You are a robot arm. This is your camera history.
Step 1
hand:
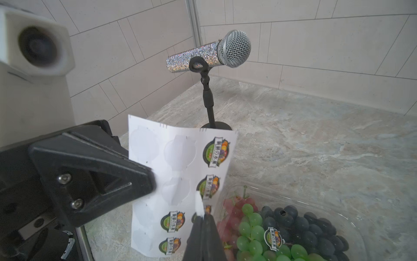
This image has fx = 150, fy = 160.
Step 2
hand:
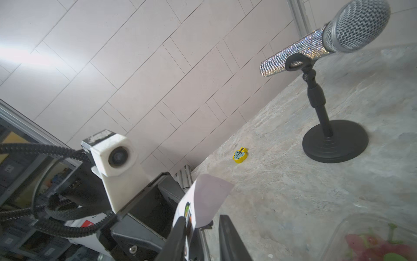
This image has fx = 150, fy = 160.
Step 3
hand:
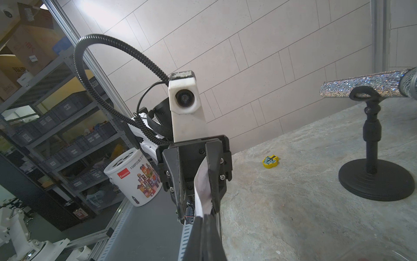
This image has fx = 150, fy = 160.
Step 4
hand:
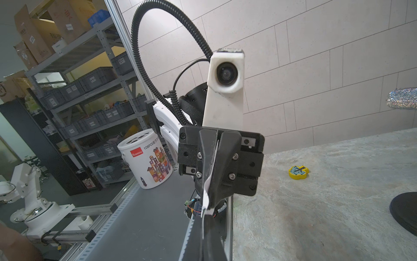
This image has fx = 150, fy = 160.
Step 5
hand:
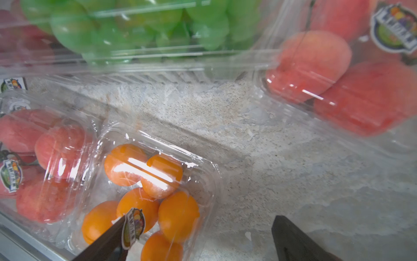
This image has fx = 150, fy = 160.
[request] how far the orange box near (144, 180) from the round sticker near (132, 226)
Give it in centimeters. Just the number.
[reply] 3.5
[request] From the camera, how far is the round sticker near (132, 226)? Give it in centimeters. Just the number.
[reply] 8.7
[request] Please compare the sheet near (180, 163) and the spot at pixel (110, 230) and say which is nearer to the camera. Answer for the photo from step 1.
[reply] sheet near (180, 163)
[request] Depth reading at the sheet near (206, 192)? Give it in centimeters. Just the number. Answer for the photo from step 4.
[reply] 11.7
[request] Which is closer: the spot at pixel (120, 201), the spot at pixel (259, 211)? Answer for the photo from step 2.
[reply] spot at pixel (120, 201)
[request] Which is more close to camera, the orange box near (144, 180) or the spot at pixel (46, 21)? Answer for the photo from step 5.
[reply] spot at pixel (46, 21)
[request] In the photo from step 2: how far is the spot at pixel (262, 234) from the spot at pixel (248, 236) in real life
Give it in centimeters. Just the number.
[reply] 3.5
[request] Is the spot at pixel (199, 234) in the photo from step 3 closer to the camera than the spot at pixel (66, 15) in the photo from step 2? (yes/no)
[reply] Yes
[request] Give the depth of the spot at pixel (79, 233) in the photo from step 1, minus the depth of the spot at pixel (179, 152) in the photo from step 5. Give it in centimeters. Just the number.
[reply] 20.8
